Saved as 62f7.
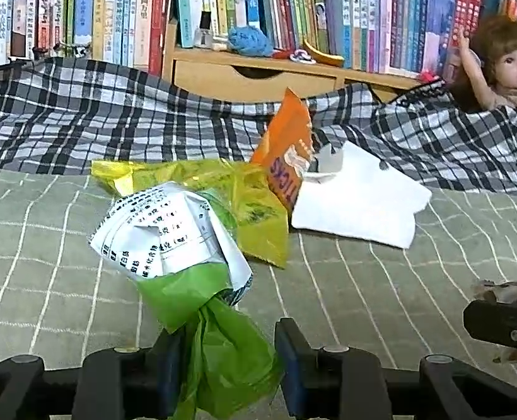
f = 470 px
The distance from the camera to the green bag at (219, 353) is 5.2 in.
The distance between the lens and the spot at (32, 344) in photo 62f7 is 8.9 in.
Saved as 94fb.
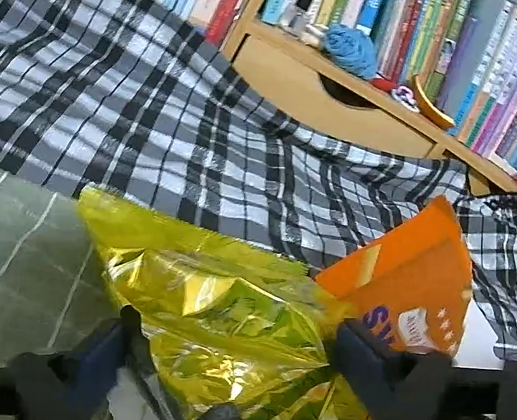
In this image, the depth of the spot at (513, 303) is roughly 16.4 in.
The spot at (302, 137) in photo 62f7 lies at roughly 13.9 in from the camera.
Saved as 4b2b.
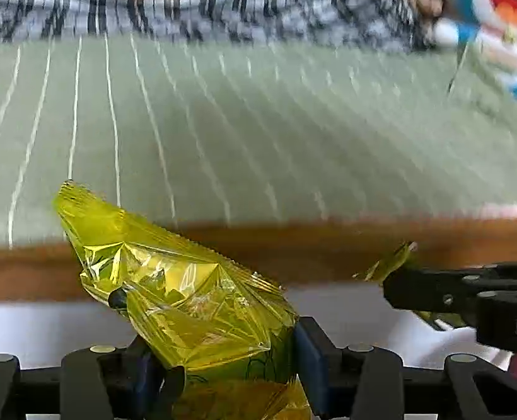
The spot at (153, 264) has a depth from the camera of 5.4 in.
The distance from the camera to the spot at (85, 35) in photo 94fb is 15.8 in.
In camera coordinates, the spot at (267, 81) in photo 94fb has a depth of 17.6 in.
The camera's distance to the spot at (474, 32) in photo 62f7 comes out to 23.9 in.
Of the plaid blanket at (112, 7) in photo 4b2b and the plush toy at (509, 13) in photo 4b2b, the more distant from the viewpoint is the plaid blanket.
